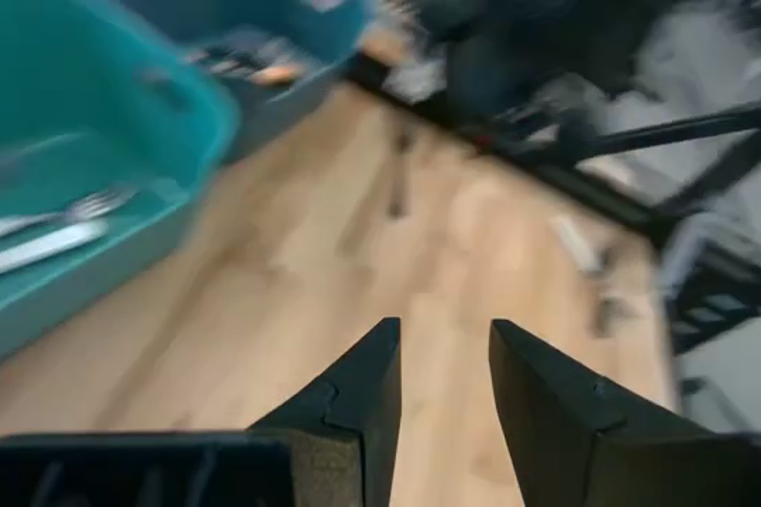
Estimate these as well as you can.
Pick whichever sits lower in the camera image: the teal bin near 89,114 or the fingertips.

the fingertips

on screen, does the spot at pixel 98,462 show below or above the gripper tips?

below

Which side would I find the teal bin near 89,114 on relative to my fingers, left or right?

left

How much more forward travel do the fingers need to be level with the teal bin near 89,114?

approx. 31.1 centimetres

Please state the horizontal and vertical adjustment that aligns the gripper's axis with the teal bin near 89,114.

28.4 centimetres left / 3.8 centimetres up

